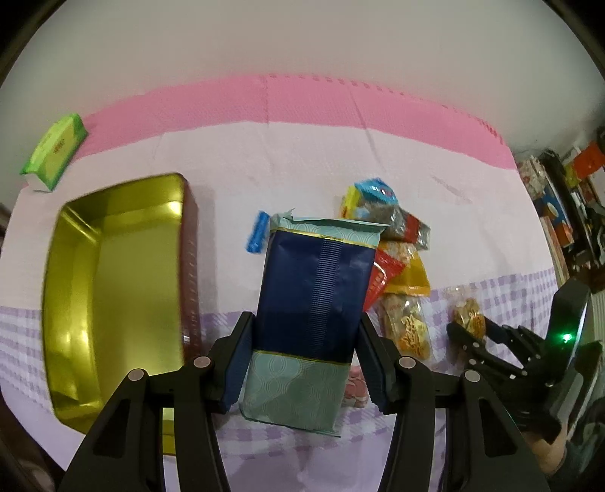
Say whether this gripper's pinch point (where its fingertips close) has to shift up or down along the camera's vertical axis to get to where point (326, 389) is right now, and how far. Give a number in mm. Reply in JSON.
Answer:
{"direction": "down", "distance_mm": 33}

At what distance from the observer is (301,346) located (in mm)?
105

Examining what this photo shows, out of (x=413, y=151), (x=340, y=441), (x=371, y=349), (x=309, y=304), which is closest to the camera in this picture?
(x=371, y=349)

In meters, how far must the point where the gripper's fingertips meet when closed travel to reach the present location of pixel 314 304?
0.028

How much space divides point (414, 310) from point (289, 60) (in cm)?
42.7

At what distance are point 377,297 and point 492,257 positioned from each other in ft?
0.764

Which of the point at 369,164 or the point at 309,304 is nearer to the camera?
the point at 309,304

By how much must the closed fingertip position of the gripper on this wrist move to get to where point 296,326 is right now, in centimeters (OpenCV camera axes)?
(-0.3, -0.2, -2.5)

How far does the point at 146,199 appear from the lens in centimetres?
19.9

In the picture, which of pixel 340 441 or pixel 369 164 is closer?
pixel 340 441

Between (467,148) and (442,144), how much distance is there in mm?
89

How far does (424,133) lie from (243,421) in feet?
1.583

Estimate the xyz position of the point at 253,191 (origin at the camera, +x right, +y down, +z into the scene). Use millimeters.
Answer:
(-53, -68, 238)

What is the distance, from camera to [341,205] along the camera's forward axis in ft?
0.810

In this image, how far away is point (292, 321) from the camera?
0.105 m

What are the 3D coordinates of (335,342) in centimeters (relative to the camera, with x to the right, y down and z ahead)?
(1.6, 4.1, 10.5)

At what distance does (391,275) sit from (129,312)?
247mm

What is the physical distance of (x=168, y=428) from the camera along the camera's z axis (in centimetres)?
13.7

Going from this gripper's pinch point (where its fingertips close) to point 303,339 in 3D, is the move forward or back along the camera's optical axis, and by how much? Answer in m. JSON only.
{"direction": "back", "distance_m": 0.026}

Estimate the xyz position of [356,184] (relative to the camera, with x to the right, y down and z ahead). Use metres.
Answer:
(0.055, -0.074, 0.228)

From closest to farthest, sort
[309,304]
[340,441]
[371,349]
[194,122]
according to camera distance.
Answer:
[371,349], [309,304], [340,441], [194,122]

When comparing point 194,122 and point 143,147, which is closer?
point 143,147

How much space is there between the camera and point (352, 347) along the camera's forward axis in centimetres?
10.6

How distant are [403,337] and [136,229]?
29.1 cm

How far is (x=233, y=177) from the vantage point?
0.792ft

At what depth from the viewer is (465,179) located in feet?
1.021

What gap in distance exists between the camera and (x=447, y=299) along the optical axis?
225 millimetres
